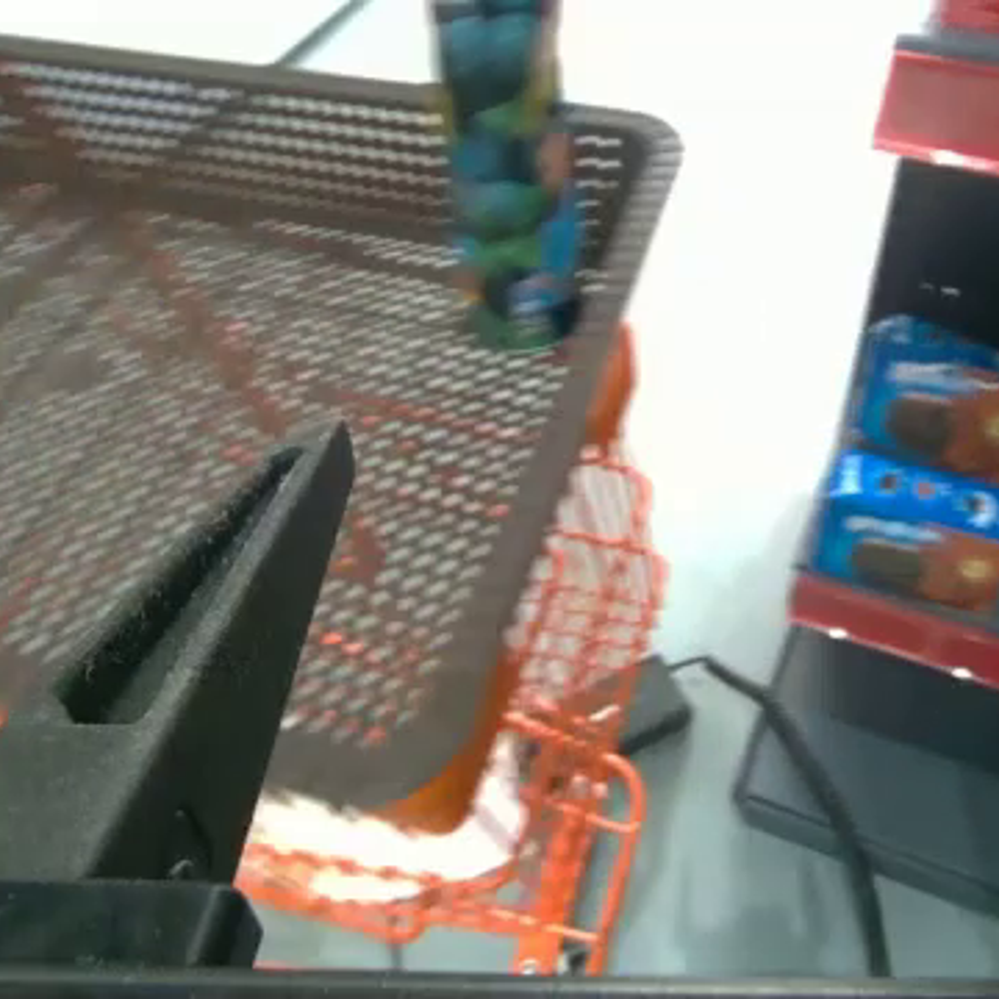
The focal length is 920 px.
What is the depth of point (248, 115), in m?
0.472
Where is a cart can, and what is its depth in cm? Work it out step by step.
Location: (506, 167)
Edge pixels: (451, 178), (567, 165)
Span in pixels = √((567 − 451)² + (178 − 165)²) = 117 px
Actual span ≈ 4.9 cm
Distance from the camera = focal length × actual span / span in pixels = 920 × 4.9 / 117 = 38.5 cm
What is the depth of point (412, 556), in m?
0.371
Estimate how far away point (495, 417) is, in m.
0.413
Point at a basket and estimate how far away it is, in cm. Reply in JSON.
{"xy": [76, 334], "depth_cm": 45.3}
